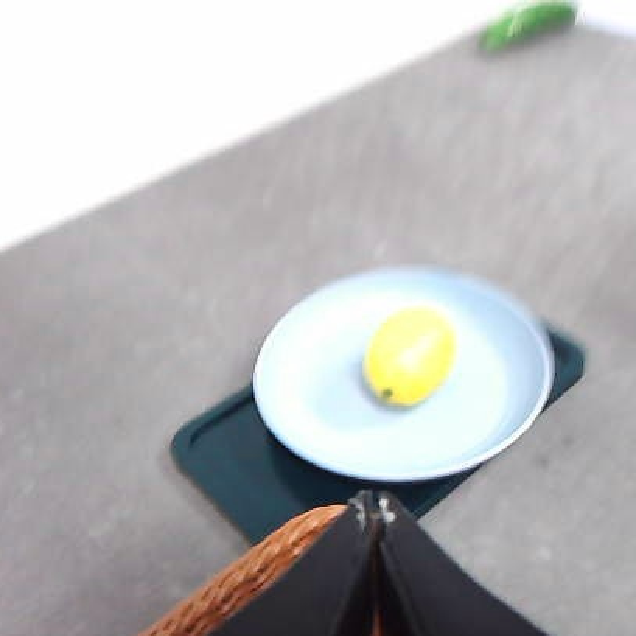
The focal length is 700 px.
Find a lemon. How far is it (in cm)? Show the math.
Pixel: (409, 355)
Opposite edges: (374, 391), (446, 319)
Apparent span = √((446 - 374)² + (391 - 319)²) = 102 px
True span ≈ 7.2 cm
Distance from the camera = focal length × true span / apparent span = 700 × 7.2 / 102 = 49.4 cm
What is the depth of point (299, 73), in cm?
83.8
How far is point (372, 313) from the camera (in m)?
0.56
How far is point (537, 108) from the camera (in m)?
0.83
